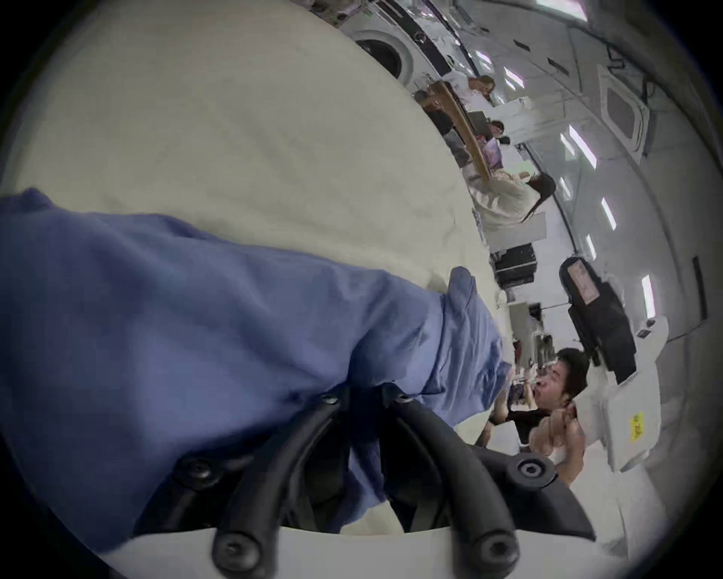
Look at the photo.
- Which lies at the greater depth: the point at [414, 103] or the point at [202, 134]?
- The point at [414, 103].
- Say the depth of the point at [247, 178].
- 0.072 m.
- How far does the point at [327, 123] lie from the point of view of this shot?
- 0.117 m.
